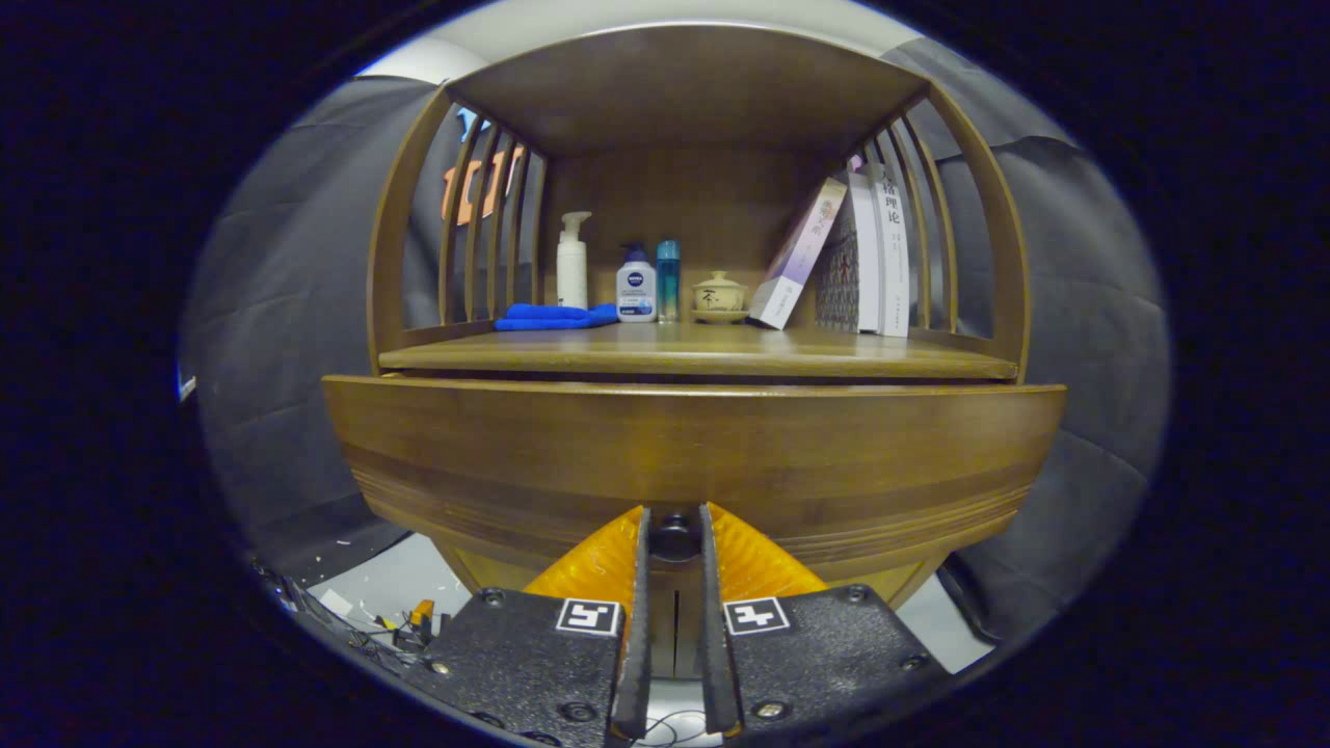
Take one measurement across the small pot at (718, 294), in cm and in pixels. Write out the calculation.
Real size ≈ 7.4 cm
Opposite edges: (693, 290), (746, 290)
Apparent size = 746 - 693 = 53 px
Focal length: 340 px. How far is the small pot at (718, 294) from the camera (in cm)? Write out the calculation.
Distance = focal length × real size / apparent size = 340 × 7.4 / 53 = 47.5 cm
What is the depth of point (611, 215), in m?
0.495
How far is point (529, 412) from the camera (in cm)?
15.4
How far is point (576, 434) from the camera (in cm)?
15.4
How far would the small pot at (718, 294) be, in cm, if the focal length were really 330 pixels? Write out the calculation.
Distance = focal length × real size / apparent size = 330 × 7.4 / 53 = 46.1 cm
